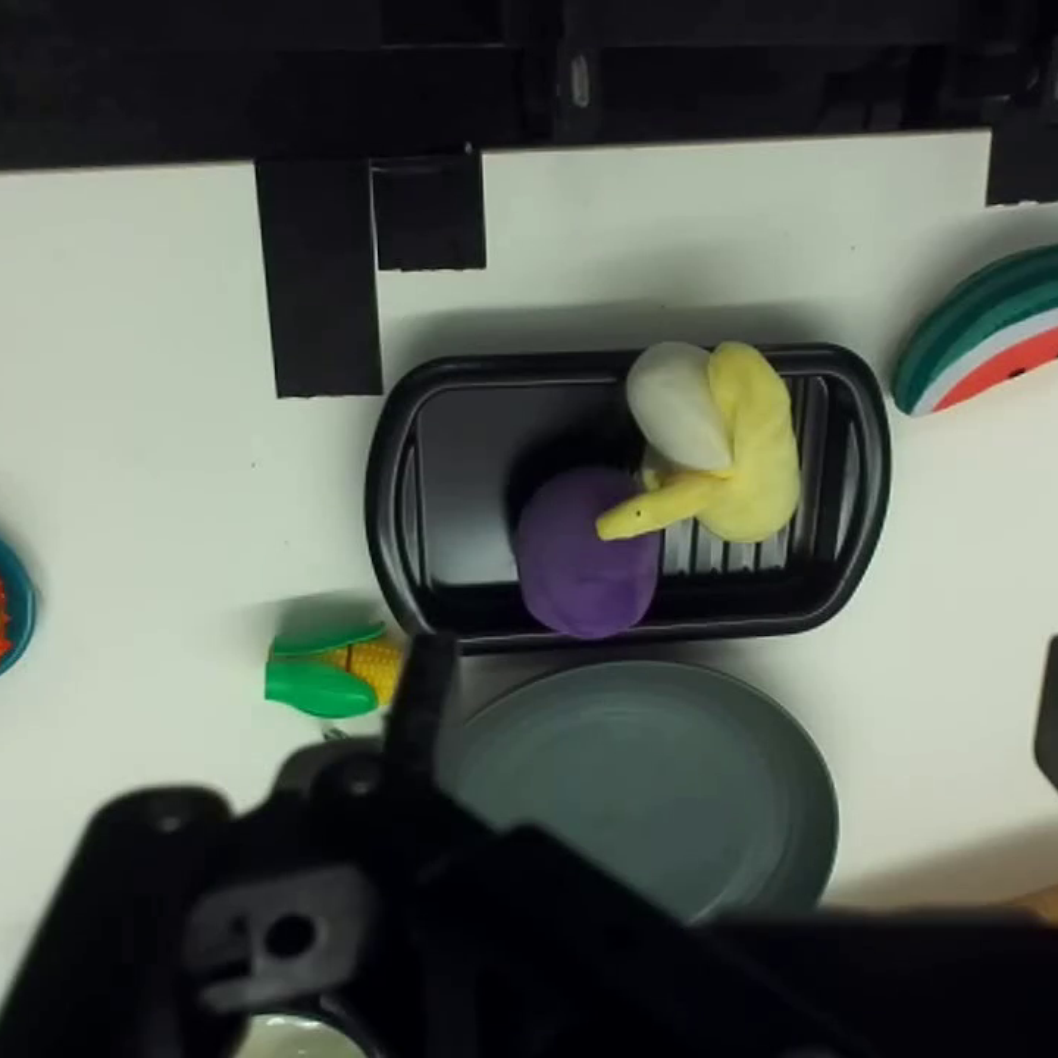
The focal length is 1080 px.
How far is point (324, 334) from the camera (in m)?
0.499
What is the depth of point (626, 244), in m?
0.500
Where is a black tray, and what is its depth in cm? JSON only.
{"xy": [497, 420], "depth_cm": 51.5}
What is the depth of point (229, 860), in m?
0.106
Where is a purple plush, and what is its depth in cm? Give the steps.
Position in the image: (588, 578)
Edges: (587, 468), (587, 638)
Size in the image = 638 - 468 = 170 px
Physical size ≈ 8.0 cm
Distance from the camera = focal length * physical size / size in the image = 1080 * 8.0 / 170 = 50.8 cm
